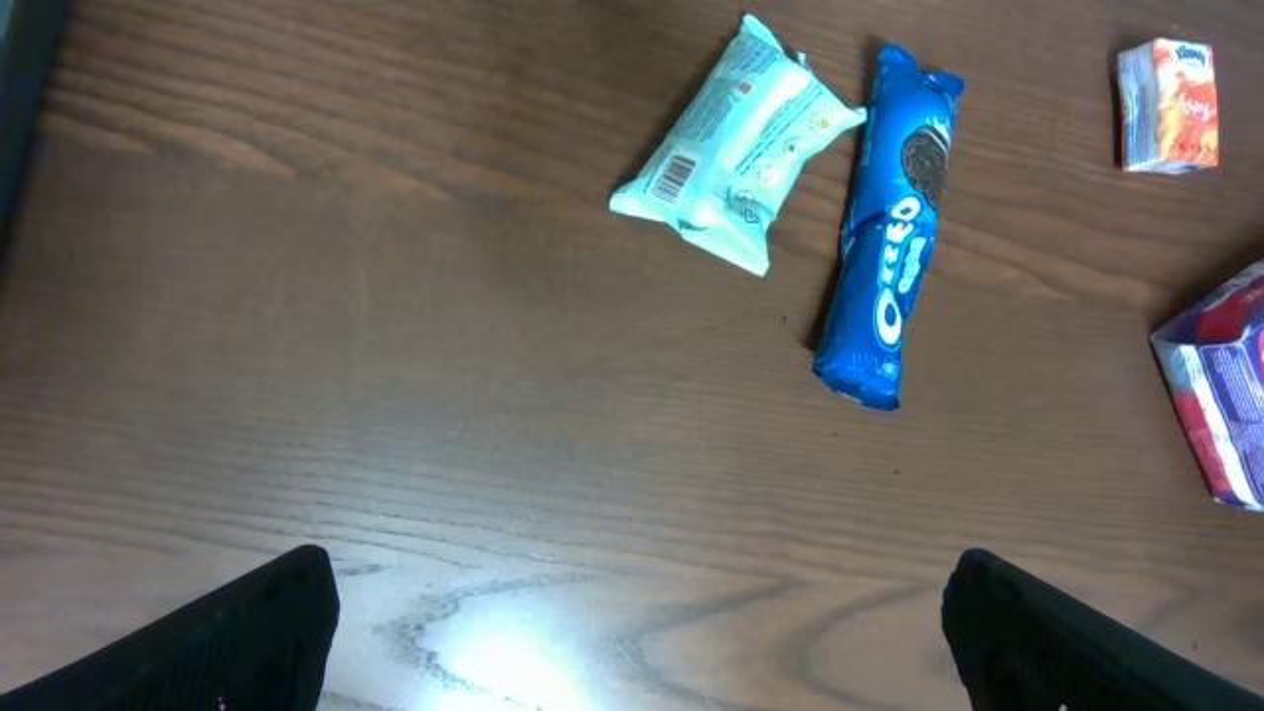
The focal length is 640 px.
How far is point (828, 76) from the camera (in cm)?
36.1
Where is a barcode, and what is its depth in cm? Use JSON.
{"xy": [674, 176], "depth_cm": 31.0}
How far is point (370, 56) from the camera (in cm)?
31.0
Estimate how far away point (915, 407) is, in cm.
37.1
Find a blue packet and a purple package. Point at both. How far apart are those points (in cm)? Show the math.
Blue packet: pixel (889, 228), depth ≈ 33.4 cm
Purple package: pixel (1209, 344), depth ≈ 36.9 cm
Gap in the image plane ≈ 21.0 cm
Depth gap = 36.9 - 33.4 = 3.5 cm
Distance = √(gap in the image plane² + depth gap²) = √(21.0² + 3.5²) = 21.3 cm
